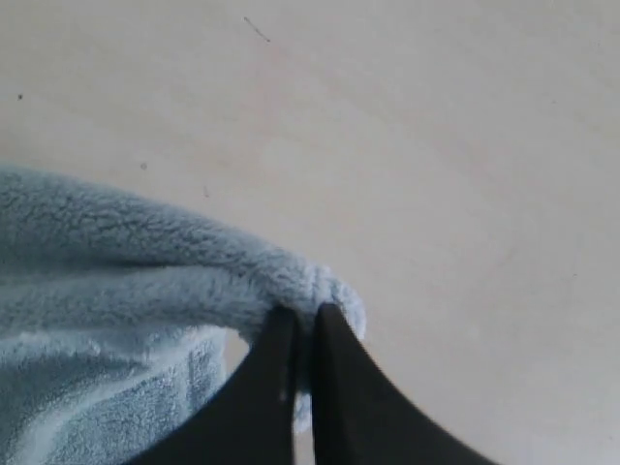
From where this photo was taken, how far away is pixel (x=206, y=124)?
29.7cm
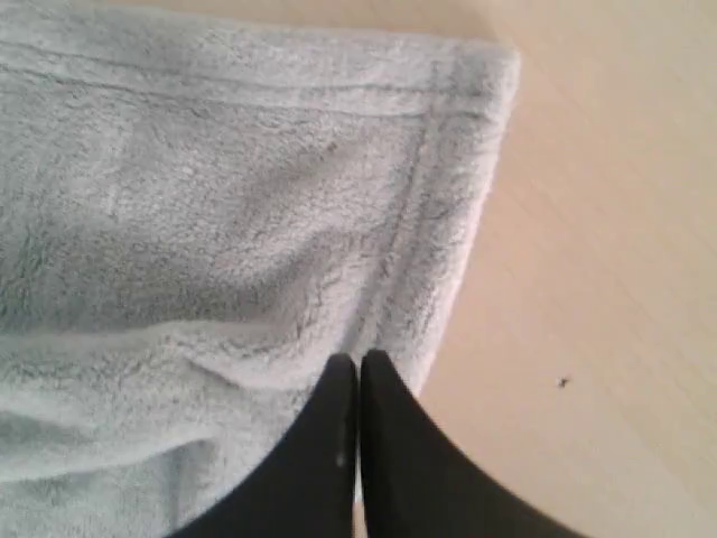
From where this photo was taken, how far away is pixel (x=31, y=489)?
17.3cm
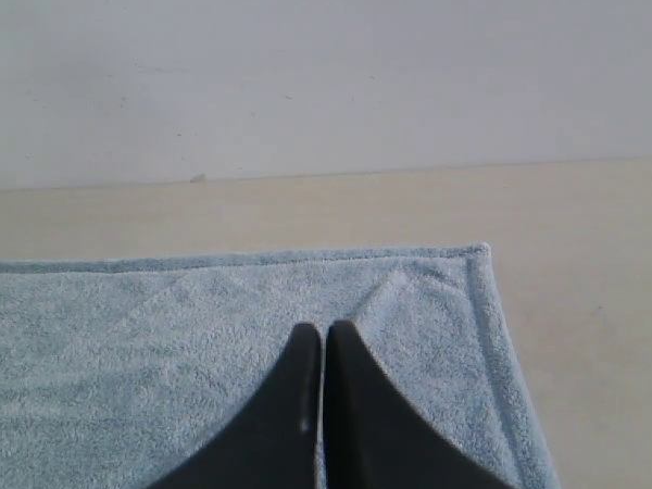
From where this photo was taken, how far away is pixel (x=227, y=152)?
68.3cm
